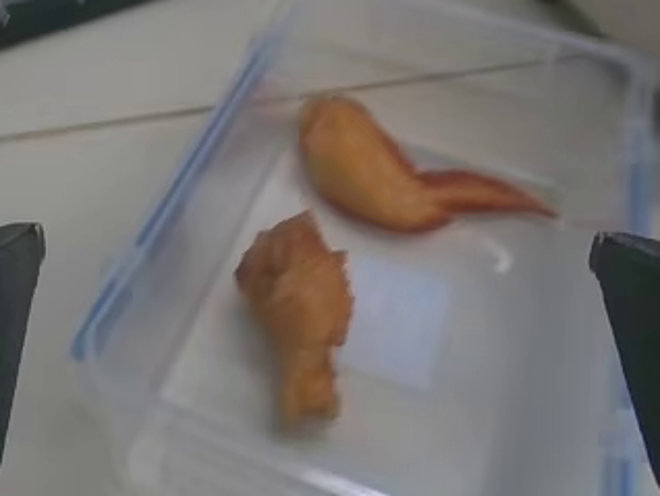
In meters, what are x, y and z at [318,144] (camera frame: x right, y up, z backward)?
(-0.005, 0.040, -0.314)

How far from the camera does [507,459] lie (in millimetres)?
244

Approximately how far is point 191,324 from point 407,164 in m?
0.106

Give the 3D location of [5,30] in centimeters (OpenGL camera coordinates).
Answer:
(-14.0, 9.4, -33.7)

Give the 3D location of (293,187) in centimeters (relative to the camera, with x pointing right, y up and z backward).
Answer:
(-1.4, 2.3, -31.0)

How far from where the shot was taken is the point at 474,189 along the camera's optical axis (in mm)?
311

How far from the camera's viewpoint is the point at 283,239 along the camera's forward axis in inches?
10.54

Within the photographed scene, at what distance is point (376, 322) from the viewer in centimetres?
27.1

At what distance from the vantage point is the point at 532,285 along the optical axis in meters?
0.290

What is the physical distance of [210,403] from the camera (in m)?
0.242

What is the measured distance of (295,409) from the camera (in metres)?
0.238

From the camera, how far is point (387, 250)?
294mm

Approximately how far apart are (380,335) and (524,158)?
107 mm

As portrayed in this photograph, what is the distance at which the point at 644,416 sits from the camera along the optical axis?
9.2cm

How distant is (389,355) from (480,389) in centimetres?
3.0
